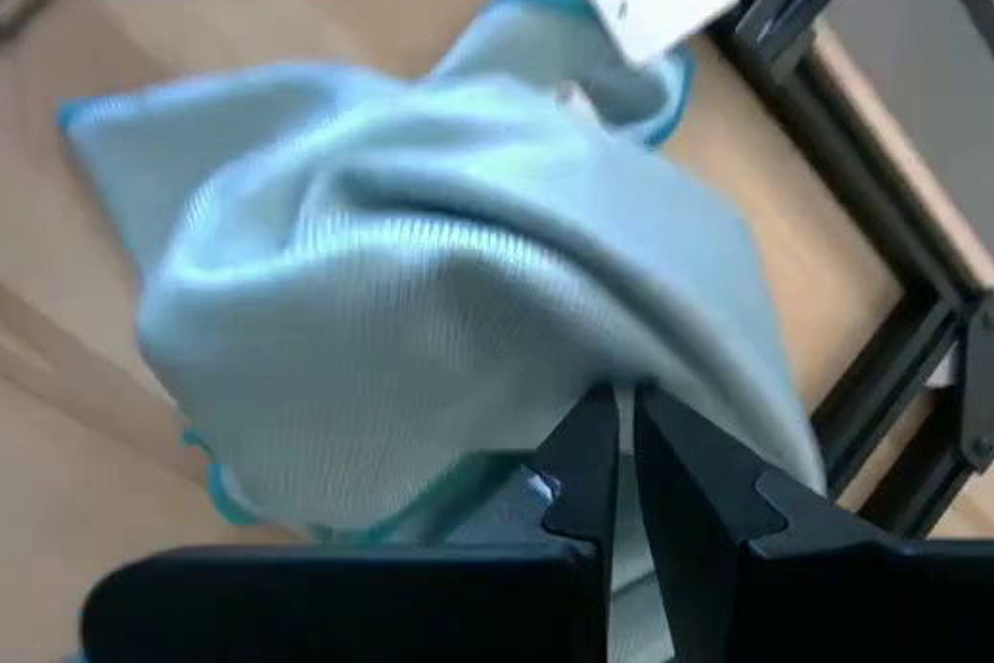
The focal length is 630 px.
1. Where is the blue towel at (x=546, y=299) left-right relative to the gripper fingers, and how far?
1.5 centimeters to the left
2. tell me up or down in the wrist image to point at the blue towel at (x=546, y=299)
Up
